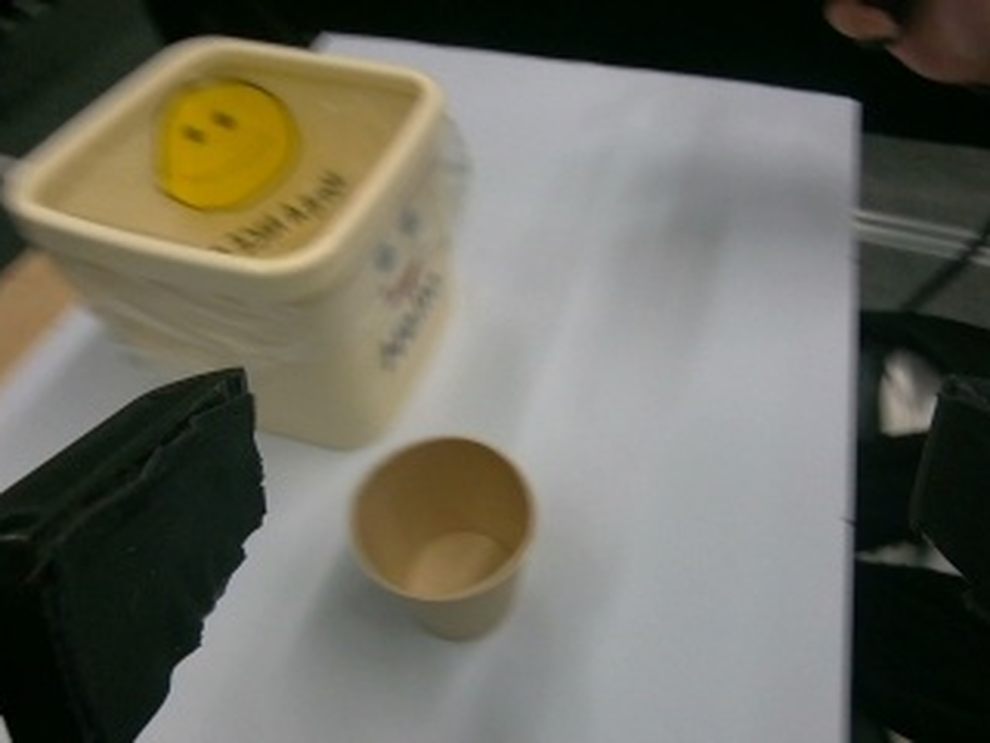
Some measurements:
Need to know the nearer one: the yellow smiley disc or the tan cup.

The tan cup.

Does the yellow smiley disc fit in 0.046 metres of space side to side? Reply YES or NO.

NO.

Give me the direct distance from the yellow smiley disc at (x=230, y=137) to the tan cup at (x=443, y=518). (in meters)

Around 0.253 metres.

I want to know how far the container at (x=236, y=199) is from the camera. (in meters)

Around 0.404 metres.

